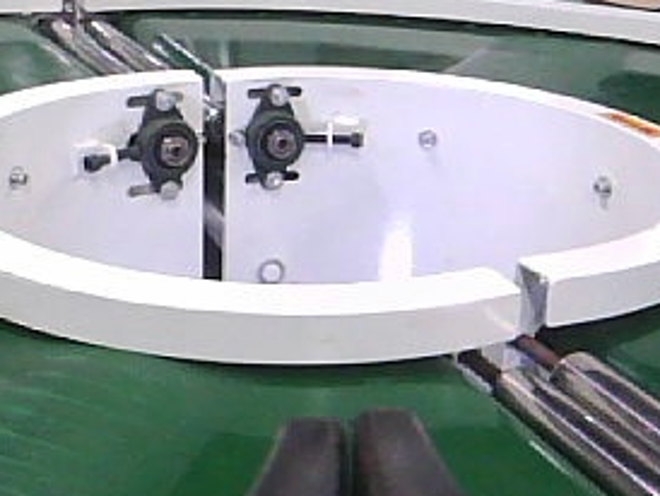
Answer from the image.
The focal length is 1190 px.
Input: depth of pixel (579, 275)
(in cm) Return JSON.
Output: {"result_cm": 72.0}
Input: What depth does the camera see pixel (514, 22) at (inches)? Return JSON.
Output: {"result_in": 65.7}
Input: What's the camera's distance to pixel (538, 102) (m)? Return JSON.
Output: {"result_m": 1.132}
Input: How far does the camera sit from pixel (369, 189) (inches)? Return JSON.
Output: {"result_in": 47.4}
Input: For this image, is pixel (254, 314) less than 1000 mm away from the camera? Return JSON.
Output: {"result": true}
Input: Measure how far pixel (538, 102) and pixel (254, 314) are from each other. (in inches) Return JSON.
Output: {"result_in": 22.1}
